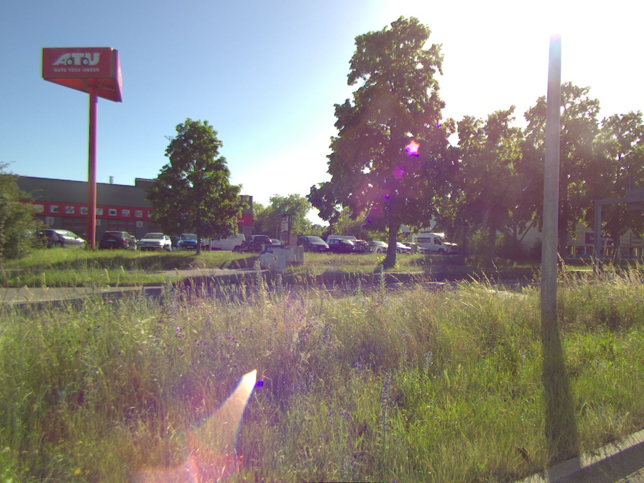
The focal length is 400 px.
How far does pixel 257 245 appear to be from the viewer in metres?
31.7

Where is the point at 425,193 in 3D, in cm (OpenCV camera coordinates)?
(760, -337, 2852)

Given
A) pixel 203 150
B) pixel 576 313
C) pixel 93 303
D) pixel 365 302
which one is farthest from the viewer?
pixel 203 150

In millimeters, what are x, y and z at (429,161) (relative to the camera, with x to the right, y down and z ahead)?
(7099, -5098, 25779)

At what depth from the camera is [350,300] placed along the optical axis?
515 cm

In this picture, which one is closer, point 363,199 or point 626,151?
point 363,199

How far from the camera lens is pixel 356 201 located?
89.3 feet

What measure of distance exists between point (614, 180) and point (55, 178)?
61.3 meters

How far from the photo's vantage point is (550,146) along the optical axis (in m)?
6.33

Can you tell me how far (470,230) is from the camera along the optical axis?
45834 mm

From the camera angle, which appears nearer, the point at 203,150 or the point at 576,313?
the point at 576,313

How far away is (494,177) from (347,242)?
44.8 feet

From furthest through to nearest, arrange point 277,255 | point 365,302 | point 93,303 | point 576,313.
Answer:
point 277,255, point 576,313, point 365,302, point 93,303

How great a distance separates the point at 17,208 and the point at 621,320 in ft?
94.2

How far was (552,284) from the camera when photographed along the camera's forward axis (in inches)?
249

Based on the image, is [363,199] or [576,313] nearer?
[576,313]

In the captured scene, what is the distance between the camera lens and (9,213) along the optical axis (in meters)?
23.5

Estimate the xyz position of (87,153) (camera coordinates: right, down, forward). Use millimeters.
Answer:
(-17134, -6254, 30489)

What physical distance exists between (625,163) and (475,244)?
16895mm

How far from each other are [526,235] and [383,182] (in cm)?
3367

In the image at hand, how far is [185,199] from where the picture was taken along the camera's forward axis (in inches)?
1020

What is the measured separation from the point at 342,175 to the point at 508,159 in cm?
1290

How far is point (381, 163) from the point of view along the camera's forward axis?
89.0 feet
